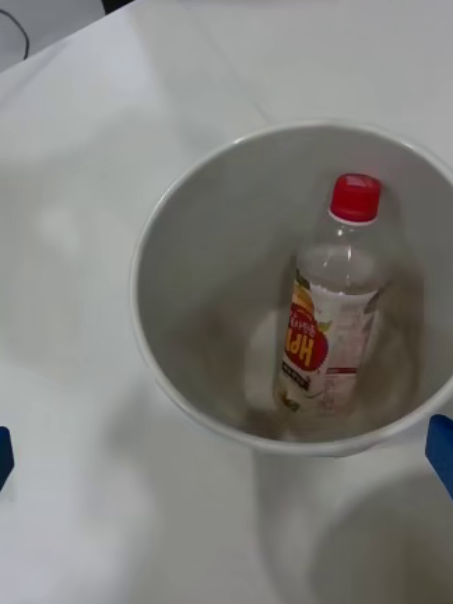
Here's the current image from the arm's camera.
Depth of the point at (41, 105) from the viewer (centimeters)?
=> The z-distance from the camera to the point at (41, 105) is 73.0 cm.
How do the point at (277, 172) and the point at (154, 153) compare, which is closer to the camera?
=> Looking at the point at (277, 172) and the point at (154, 153), the camera sits closer to the point at (277, 172).
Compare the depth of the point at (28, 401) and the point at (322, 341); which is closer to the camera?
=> Of the point at (322, 341) and the point at (28, 401), the one nearer the lens is the point at (322, 341).
